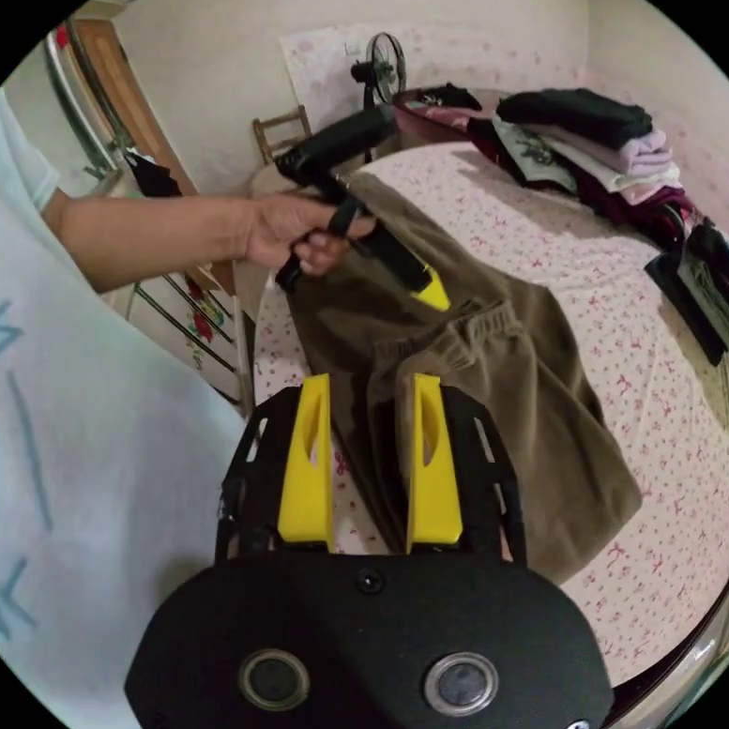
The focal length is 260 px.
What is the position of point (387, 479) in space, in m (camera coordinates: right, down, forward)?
(0.020, 0.104, 0.224)

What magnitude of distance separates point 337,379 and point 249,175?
1.794m

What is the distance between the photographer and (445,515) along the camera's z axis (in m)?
0.060

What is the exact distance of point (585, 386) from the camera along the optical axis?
0.768 feet

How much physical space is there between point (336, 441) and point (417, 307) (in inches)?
6.99

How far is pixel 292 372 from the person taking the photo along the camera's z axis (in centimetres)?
31.5

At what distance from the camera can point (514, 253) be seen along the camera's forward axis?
0.366m

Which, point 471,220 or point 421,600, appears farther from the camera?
point 471,220

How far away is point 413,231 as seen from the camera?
36.5 cm

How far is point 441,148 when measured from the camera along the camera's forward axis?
58.9cm

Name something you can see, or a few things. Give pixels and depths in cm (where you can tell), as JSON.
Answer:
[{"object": "waistband", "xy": [467, 325]}, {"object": "pants", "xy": [514, 410], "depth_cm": 22.9}, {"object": "fan", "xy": [385, 63]}]

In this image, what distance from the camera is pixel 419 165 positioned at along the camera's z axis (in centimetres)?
53.8

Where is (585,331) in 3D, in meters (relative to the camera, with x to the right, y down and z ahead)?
(0.309, -0.051, 0.290)

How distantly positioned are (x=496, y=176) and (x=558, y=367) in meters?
0.523

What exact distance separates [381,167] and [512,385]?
0.603m

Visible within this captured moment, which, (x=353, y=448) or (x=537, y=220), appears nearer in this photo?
(x=353, y=448)

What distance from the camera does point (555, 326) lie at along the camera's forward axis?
0.265m

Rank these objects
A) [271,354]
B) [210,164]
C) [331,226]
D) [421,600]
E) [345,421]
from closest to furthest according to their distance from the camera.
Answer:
[421,600]
[331,226]
[345,421]
[271,354]
[210,164]
